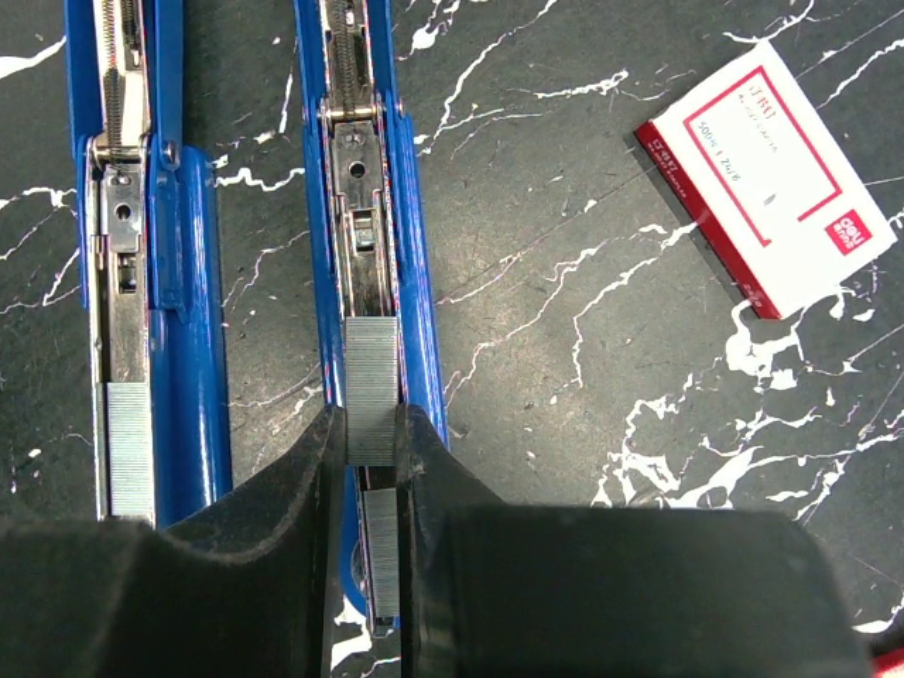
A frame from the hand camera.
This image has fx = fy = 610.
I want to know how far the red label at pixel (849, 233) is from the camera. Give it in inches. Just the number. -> 6.7
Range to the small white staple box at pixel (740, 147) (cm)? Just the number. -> 16.8
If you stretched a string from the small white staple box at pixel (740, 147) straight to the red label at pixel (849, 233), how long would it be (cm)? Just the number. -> 3.9
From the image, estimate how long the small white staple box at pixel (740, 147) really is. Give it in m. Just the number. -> 0.069
